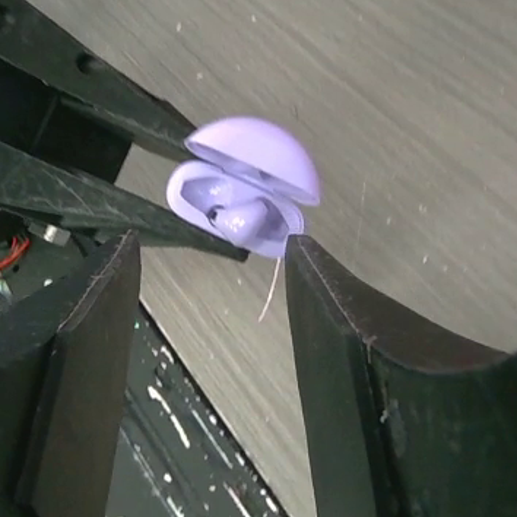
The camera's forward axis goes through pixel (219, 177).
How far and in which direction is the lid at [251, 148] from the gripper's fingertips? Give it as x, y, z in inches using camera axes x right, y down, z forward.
[0.5, -1.1, 1.1]
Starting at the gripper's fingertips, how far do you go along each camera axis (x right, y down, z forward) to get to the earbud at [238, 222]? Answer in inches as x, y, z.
[0.3, -0.1, 1.4]
